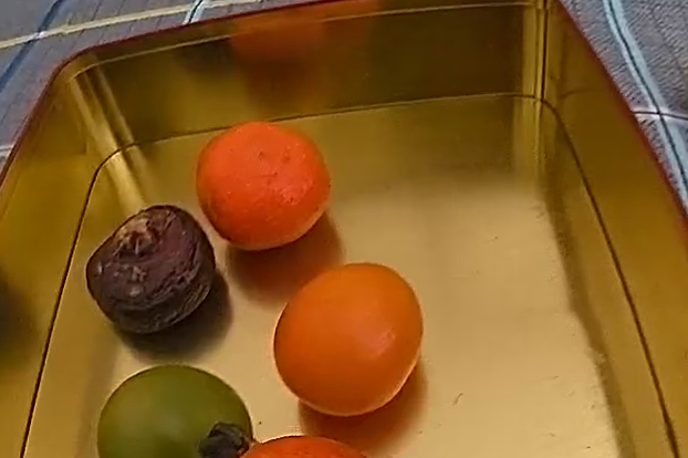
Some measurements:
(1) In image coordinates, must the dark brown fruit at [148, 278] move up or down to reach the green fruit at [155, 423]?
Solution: Down
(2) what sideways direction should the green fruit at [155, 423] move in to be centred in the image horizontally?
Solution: Right
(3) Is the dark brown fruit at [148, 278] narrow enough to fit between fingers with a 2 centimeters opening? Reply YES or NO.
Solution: NO
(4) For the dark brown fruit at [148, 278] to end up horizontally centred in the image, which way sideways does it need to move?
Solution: Right
